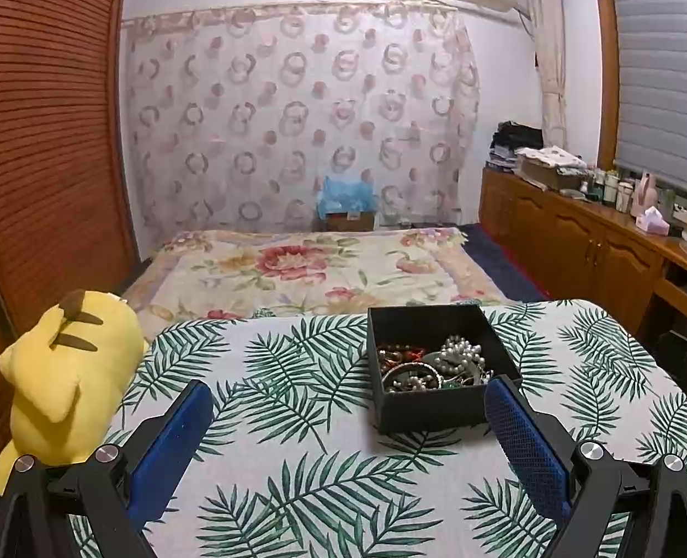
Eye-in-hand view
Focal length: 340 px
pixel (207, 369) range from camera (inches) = 14
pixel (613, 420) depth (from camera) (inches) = 10
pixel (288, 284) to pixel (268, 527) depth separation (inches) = 36
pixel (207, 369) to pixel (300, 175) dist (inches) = 75
